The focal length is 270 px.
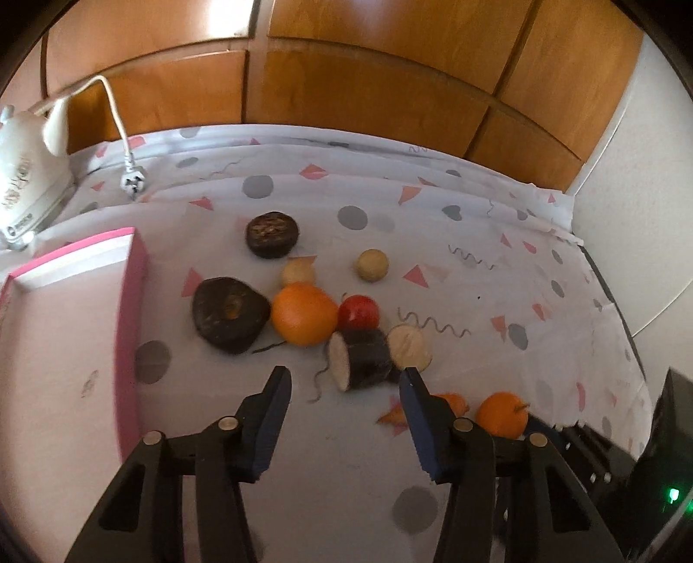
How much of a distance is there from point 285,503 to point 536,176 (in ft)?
2.288

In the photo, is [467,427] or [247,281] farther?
[247,281]

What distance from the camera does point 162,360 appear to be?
0.134 meters

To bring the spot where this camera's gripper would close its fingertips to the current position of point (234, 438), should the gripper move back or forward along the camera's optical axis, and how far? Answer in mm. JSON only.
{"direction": "back", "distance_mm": 63}

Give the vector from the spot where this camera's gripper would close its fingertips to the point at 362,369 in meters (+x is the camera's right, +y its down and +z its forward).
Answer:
(0.010, 0.002, 0.009)

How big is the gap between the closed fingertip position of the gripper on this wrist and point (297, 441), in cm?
5.0

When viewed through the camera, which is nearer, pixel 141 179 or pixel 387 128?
pixel 141 179

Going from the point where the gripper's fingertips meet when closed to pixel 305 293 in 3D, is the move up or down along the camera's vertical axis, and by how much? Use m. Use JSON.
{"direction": "up", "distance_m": 0.039}

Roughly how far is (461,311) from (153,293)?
0.252m

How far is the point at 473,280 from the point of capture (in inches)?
9.79

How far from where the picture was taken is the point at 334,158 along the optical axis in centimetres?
31.3

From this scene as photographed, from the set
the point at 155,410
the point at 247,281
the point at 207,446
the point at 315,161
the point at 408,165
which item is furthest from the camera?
the point at 408,165

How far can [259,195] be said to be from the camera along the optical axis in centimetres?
23.5

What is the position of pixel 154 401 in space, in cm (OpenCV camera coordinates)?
(-11.1, 5.9, 11.9)

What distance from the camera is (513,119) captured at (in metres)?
0.331

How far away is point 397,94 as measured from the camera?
302 millimetres

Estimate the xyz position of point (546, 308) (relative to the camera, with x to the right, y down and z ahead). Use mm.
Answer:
(250, 9, 259)

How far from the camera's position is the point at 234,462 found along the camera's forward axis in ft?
0.198

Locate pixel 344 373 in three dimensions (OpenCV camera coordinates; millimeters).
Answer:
(0, 40, 143)

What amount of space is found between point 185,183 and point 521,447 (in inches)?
13.39

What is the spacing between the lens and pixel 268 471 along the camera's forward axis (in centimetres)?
11.7

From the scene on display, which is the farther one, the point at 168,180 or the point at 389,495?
the point at 168,180

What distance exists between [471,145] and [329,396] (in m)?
0.478

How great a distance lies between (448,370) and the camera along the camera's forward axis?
18.3 centimetres

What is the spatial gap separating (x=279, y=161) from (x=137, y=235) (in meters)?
0.194

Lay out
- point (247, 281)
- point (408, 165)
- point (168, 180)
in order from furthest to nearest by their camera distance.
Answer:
point (408, 165) → point (168, 180) → point (247, 281)

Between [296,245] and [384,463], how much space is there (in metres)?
0.178
